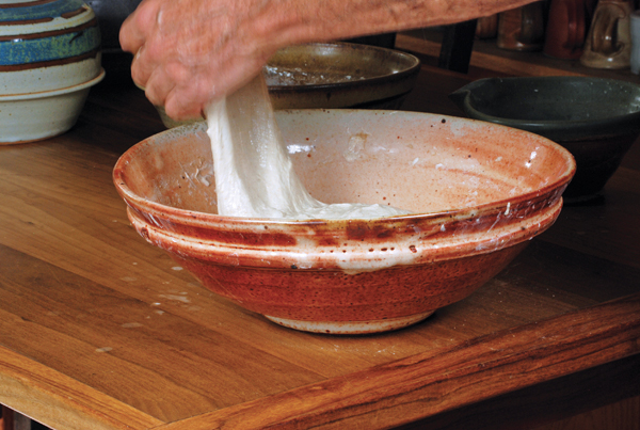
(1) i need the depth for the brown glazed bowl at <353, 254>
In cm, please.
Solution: About 80.5 centimetres
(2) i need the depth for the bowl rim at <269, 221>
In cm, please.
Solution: About 79.9 centimetres
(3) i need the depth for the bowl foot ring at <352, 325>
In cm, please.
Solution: About 90.5 centimetres
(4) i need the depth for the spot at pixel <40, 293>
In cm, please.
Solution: About 100.7 centimetres
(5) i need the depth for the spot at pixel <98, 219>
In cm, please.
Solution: About 118.8 centimetres
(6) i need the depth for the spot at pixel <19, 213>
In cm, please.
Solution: About 119.7 centimetres
